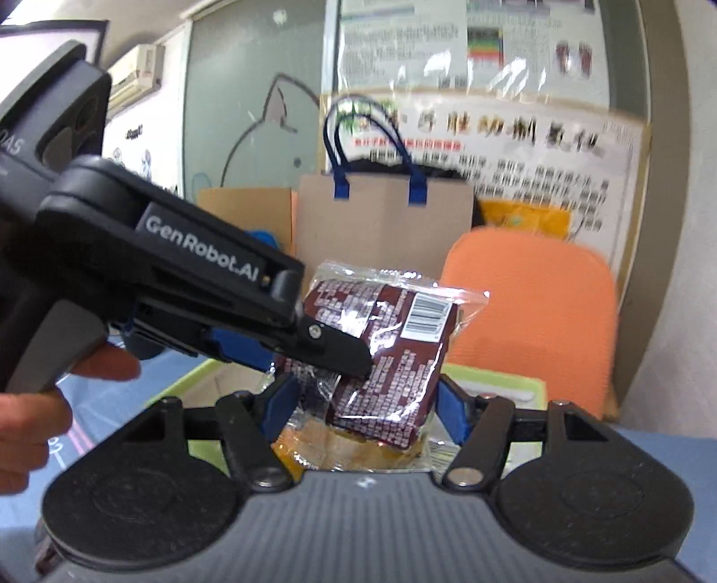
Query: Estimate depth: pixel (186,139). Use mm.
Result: 1293 millimeters
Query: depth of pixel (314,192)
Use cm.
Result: 77.2 centimeters
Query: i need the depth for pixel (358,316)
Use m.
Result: 0.156 meters
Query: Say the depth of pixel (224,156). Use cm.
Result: 122.6 centimeters
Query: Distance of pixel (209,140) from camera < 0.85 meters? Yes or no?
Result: No
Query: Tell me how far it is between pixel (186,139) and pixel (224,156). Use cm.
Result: 31.5 centimeters
